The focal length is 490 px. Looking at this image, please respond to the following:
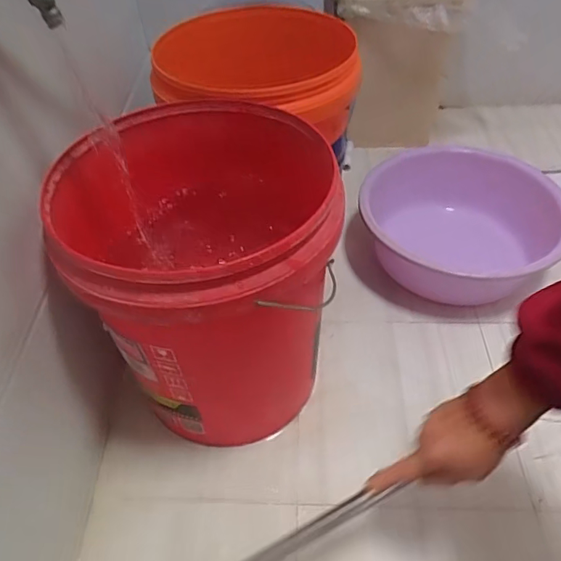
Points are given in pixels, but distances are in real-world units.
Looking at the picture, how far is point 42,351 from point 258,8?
2.137 feet

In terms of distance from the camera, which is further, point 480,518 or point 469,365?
point 469,365

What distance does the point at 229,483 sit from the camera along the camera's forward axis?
0.66m

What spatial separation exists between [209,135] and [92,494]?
0.49m

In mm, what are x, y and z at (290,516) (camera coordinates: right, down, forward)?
(13, 312, 649)

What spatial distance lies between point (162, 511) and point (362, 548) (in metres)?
0.26

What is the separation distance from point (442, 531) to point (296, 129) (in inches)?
21.01

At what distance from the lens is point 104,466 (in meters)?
0.65

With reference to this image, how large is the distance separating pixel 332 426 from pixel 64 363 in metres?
0.38

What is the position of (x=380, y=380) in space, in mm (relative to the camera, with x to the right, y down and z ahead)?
(162, 161, 793)

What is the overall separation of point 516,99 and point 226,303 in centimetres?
125.1

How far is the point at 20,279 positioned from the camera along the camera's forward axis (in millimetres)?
542

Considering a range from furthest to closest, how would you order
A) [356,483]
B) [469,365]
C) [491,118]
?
[491,118] → [469,365] → [356,483]

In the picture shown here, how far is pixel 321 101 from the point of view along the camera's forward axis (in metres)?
0.68

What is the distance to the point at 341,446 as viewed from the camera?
2.343 ft

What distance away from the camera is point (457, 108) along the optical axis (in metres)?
1.31

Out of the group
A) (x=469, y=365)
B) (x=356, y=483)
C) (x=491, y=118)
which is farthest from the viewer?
(x=491, y=118)

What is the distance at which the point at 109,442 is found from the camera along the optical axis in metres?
0.66

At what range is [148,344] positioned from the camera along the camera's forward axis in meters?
0.52

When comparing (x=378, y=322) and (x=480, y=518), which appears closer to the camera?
(x=480, y=518)

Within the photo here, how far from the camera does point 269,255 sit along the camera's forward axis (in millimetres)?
432

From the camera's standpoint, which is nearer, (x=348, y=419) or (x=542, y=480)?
(x=542, y=480)

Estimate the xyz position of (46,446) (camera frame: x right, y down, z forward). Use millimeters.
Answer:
(-296, 209, 621)
